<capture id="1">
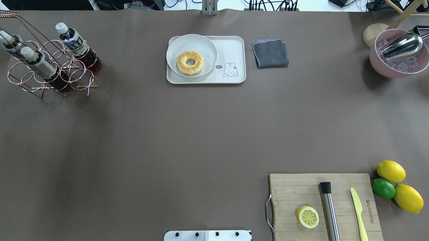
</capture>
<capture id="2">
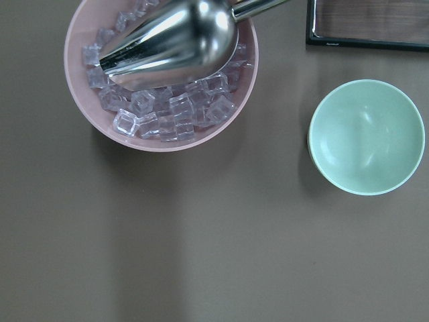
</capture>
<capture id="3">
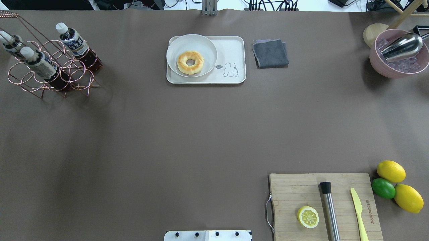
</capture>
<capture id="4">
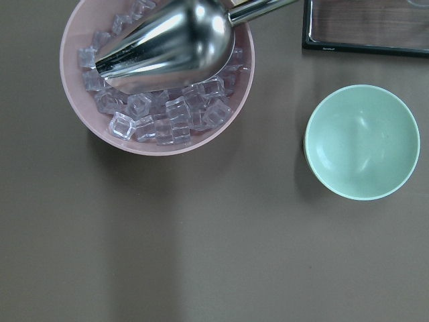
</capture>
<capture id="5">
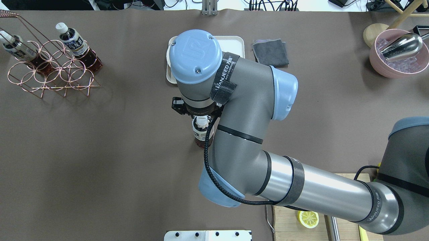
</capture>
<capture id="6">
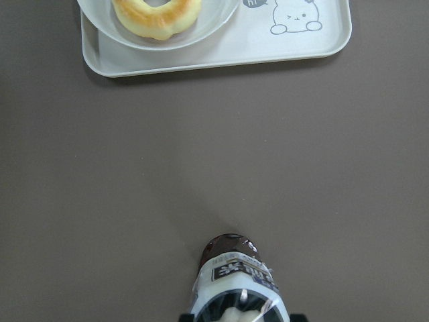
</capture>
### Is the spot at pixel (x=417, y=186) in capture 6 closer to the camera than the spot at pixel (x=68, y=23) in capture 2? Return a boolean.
true

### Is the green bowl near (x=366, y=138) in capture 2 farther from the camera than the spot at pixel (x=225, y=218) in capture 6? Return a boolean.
true

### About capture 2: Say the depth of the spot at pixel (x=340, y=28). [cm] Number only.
41.0

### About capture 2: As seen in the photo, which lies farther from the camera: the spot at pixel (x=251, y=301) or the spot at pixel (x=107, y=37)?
spot at pixel (x=251, y=301)

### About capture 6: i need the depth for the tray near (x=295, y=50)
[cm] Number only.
35.7

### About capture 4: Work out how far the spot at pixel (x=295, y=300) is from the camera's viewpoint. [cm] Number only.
40.5

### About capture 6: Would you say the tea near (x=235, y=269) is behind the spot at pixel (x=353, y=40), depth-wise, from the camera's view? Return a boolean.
false

